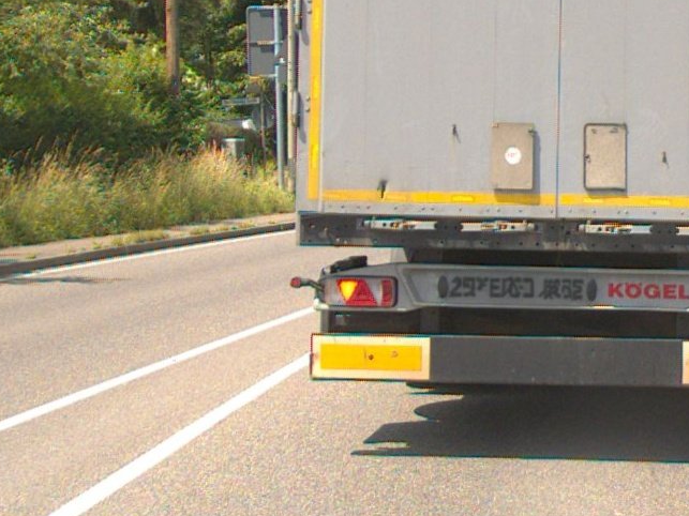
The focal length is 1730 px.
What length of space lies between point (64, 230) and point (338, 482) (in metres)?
17.3

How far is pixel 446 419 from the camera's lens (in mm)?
9623

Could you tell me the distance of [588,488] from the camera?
775cm

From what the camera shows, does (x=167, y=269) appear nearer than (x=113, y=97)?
Yes

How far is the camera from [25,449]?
8.94 m

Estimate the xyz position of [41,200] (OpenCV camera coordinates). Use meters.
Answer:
(-4.04, -0.77, 24.42)

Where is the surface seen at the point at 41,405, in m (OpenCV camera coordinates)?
(-1.70, 0.79, 10.36)

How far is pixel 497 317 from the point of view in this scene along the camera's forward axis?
30.2 feet

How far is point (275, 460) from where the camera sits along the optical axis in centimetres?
854

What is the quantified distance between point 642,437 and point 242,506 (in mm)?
2409

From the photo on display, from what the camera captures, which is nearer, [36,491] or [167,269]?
[36,491]

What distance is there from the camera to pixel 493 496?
25.1 feet

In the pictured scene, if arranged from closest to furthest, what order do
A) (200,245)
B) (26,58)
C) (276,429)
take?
1. (276,429)
2. (200,245)
3. (26,58)

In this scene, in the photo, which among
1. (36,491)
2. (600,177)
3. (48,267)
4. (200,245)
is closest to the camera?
(36,491)

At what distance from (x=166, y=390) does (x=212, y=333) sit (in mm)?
3318

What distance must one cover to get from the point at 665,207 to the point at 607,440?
1435 mm

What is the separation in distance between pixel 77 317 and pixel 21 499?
775 centimetres

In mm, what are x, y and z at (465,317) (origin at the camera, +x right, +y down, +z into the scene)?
(611, 288, 8835)

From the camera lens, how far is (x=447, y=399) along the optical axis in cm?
1037

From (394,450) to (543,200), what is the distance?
4.73ft

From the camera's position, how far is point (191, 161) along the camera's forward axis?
33.9m

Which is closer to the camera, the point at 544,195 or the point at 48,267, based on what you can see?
the point at 544,195

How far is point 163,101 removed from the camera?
112 ft
